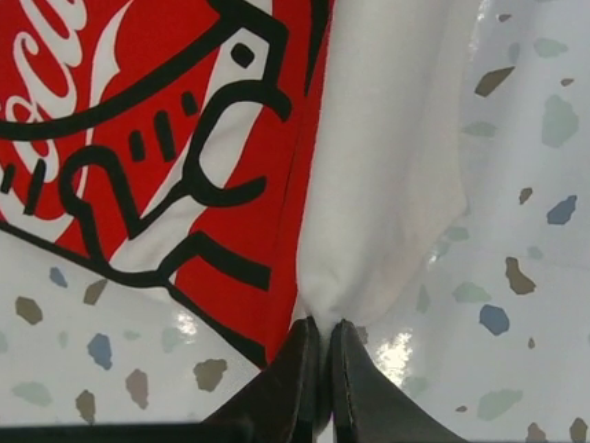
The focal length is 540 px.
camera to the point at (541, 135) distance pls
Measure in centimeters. 23.3
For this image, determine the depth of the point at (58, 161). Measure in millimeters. 250
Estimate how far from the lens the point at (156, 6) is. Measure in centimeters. 22.8
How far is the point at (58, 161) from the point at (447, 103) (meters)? 0.173
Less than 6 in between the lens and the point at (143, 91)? no
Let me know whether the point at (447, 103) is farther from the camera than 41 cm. no
